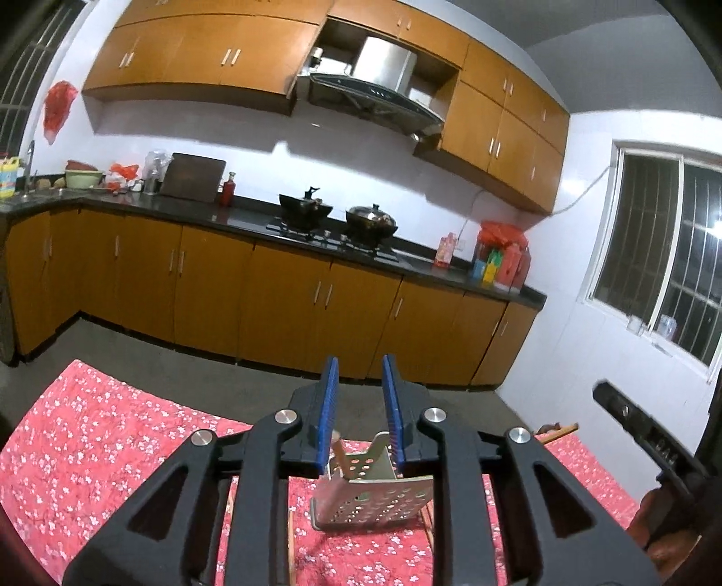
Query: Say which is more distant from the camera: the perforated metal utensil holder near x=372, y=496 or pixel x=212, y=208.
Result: pixel x=212, y=208
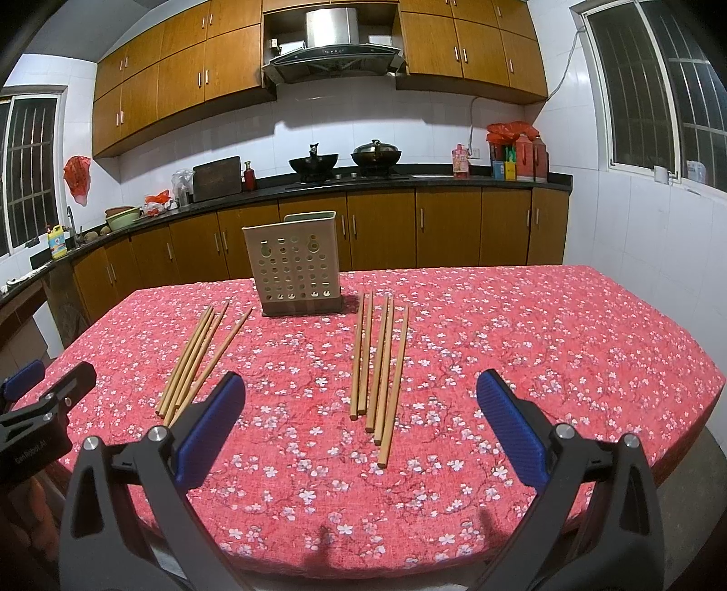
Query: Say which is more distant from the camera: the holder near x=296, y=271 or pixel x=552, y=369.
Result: holder near x=296, y=271
